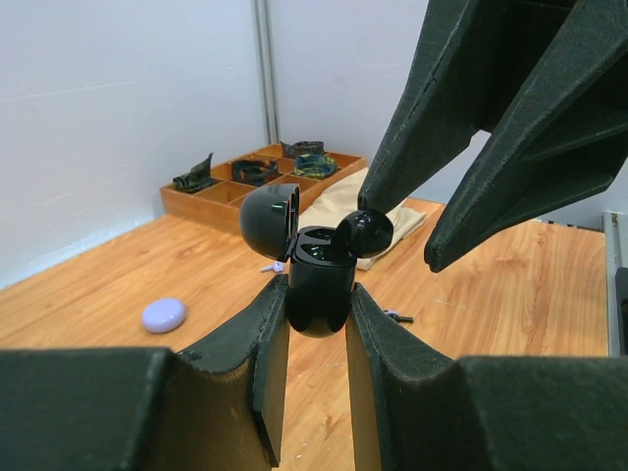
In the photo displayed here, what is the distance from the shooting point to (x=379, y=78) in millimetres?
781

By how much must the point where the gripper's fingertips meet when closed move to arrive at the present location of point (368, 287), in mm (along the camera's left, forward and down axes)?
(-64, 352, 45)

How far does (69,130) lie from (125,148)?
3.77 inches

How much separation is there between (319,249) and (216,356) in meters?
0.053

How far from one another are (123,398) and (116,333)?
475mm

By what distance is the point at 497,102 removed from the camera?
0.493 feet

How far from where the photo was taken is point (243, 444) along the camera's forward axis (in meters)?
0.066

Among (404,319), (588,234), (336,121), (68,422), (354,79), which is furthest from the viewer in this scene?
(336,121)

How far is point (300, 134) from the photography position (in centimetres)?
94.5

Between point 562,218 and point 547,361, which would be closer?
point 547,361

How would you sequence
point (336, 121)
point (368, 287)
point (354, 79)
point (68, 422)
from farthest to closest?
point (336, 121), point (354, 79), point (368, 287), point (68, 422)

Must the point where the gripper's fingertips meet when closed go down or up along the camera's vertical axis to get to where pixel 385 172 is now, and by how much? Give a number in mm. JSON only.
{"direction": "up", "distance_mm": 39}

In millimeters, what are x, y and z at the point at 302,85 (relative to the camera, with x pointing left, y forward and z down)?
(40, 886, -355)

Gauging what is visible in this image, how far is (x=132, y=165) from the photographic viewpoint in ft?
2.263

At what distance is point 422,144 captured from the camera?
127 mm

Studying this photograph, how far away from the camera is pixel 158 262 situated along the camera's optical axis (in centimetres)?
57.9

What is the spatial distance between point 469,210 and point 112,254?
0.626m

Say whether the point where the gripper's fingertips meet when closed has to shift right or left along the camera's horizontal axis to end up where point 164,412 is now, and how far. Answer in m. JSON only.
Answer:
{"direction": "left", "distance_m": 0.016}

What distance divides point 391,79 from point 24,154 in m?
0.643

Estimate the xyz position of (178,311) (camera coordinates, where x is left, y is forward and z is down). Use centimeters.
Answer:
(16.6, 44.7, 8.5)

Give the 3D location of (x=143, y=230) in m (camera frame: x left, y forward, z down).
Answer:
(0.313, 0.678, -0.016)

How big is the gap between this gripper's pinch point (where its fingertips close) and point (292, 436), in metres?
0.228

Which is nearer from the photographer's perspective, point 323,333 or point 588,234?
point 323,333

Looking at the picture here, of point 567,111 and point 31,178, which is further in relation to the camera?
point 31,178

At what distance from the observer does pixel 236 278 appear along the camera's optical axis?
0.535 metres

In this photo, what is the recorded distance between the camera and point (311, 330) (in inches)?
4.63

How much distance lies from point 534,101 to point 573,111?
2.1 centimetres
